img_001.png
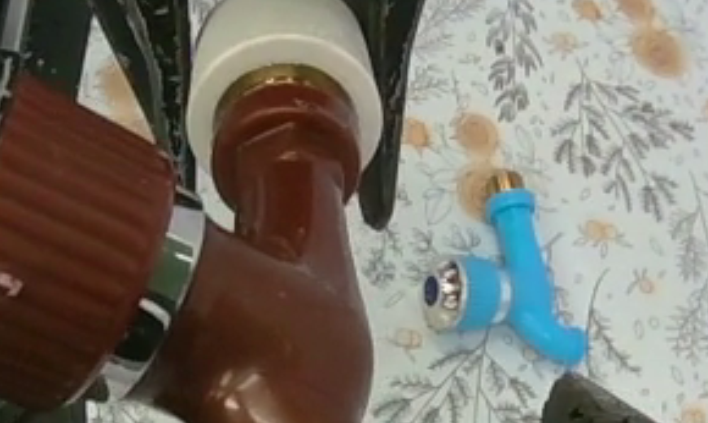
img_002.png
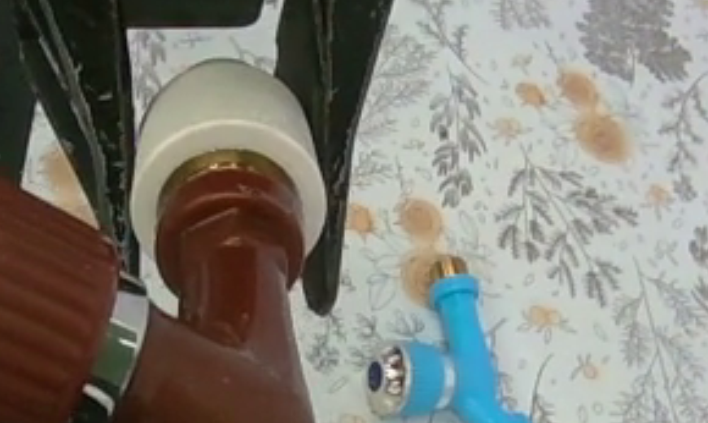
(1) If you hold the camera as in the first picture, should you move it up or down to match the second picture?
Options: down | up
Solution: up
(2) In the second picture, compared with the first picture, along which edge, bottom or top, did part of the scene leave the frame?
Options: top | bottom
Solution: bottom
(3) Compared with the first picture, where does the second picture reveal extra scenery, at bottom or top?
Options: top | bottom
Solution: top
